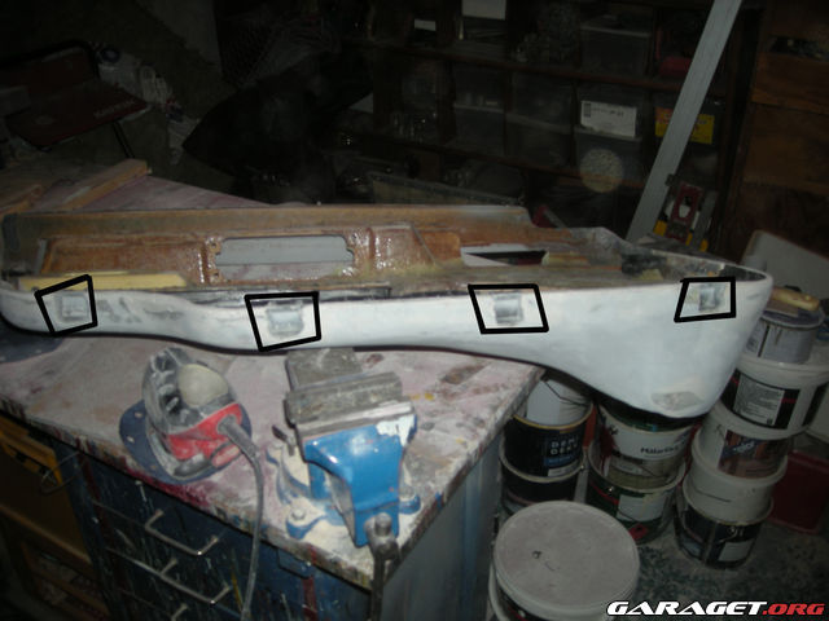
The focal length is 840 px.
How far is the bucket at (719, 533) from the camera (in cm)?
197.0
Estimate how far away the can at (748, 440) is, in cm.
181.8
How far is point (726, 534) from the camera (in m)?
1.90
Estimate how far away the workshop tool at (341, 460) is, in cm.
93.1
